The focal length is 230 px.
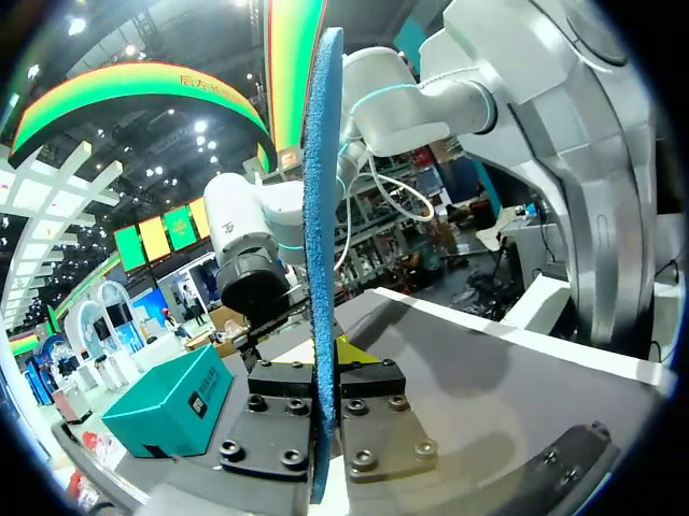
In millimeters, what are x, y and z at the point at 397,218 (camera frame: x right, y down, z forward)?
(718, -420, 2507)

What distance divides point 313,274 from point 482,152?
53.3cm

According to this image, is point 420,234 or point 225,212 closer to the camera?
point 225,212

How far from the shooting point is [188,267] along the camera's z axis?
5703mm

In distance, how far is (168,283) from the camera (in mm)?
5386

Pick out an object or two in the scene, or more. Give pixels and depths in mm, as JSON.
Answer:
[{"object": "blue insole", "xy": [321, 214], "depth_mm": 73}]

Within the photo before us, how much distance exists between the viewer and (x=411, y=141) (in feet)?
1.008

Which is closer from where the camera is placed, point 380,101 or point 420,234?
point 380,101

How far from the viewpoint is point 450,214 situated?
4.184 m

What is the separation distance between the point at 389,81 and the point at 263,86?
5709mm

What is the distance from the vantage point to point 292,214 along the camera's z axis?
1.301 ft

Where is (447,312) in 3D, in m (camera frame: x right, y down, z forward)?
(0.283, 0.142, 0.510)

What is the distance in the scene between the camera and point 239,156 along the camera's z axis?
5899mm

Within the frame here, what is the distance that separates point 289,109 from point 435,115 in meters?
5.824

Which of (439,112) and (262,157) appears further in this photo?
(262,157)

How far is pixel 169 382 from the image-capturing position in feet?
1.859

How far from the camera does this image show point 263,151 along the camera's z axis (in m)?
5.878

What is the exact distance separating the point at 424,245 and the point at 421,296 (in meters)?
0.622
